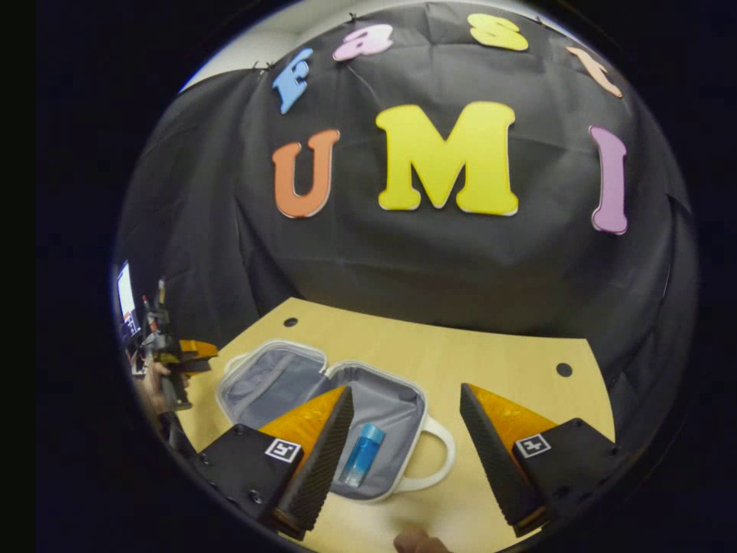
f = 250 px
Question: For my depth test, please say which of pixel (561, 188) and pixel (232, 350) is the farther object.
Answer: Pixel (232, 350)

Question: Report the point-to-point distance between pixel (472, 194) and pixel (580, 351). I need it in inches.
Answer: Roughly 24.0 in

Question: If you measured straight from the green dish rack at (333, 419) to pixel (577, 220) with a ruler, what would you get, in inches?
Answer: Not in view

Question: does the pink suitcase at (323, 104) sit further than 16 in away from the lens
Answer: Not visible

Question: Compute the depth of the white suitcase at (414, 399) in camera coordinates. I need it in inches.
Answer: Roughly 16.5 in

